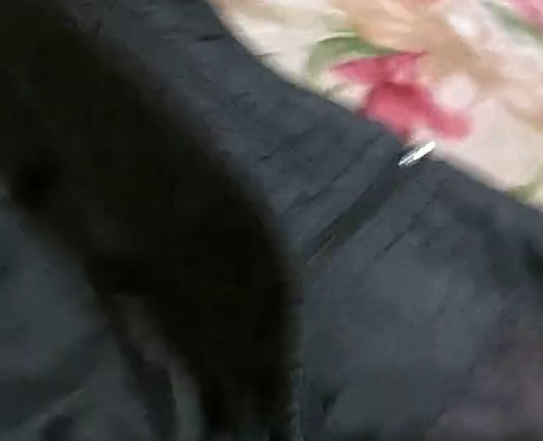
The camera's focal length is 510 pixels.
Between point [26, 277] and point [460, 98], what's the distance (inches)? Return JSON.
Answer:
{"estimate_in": 12.3}
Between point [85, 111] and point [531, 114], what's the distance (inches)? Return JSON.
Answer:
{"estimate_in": 13.9}
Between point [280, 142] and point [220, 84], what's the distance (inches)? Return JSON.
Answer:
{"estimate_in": 1.4}
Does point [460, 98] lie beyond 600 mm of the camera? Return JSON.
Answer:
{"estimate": false}
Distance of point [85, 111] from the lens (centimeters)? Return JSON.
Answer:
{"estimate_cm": 14.6}
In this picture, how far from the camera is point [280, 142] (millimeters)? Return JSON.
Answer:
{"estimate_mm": 195}
